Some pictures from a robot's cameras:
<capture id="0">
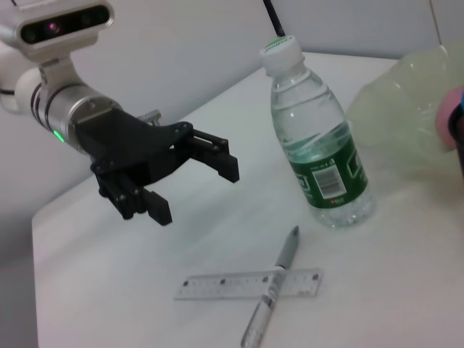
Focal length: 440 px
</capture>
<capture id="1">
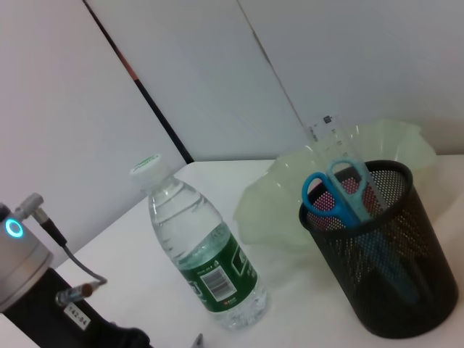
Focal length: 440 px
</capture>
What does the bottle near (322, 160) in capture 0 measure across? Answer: ~5.8 centimetres
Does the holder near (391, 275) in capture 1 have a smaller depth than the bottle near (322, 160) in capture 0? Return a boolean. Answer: true
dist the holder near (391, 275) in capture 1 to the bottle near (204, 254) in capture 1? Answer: ~15.5 centimetres
